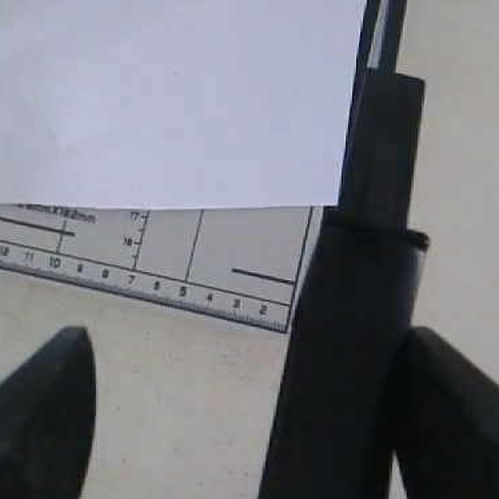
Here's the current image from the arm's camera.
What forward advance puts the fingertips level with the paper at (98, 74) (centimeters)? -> 15 centimeters
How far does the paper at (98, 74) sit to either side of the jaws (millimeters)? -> 55 millimeters left
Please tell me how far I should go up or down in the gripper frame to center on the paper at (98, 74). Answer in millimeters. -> 28 millimeters up
